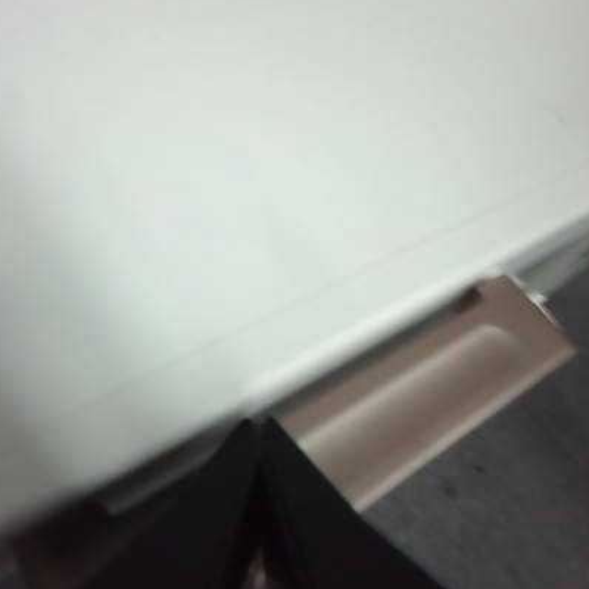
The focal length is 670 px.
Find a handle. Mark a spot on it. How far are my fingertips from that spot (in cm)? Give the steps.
Where the fingertips would meet: at (265, 436), depth: about 12.3 cm
Handle: at (439, 379), depth: about 15.2 cm
Forward = object depth - fingertip depth = 15.2 - 12.3 = 2.9 cm
Right of the fingertips: about 4.0 cm
Down from the fingertips: about -0.6 cm
Distance = sqrt(forward^2 + right^2 + down^2) = sqrt(2.9^2 + 4.0^2 + (-0.6)^2) = 5.0 cm
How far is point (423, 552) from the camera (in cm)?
33.4
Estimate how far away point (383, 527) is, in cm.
33.5
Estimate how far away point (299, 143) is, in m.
0.161
